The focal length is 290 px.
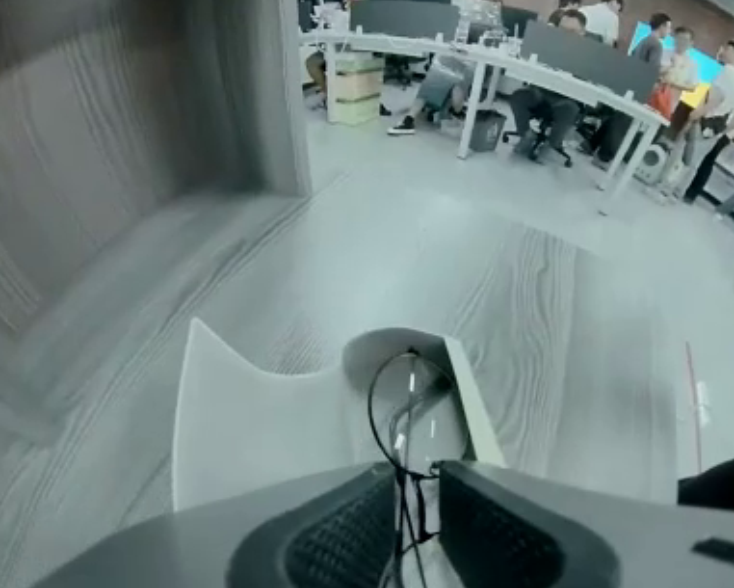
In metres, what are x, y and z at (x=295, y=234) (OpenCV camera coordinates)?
(-0.060, -0.050, 0.244)

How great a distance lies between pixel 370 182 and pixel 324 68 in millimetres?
2985

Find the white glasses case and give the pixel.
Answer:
[255,400]

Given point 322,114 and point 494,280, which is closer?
point 494,280

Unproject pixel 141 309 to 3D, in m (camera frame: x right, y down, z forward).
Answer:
(-0.165, 0.009, 0.190)

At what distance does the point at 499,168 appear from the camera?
1.957 metres

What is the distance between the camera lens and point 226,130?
0.834 ft

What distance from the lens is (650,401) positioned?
0.452ft

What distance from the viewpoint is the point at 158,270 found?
0.212 meters

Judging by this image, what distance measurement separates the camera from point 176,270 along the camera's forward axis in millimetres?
213

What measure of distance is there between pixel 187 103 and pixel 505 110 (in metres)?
3.556

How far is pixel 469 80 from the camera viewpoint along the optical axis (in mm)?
2045

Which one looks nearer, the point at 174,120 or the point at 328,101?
the point at 174,120

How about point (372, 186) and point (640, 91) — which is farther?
point (640, 91)

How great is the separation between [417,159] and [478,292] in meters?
2.086

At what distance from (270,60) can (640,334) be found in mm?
361

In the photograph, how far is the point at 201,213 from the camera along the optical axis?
255mm

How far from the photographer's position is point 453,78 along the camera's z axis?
6.832 ft
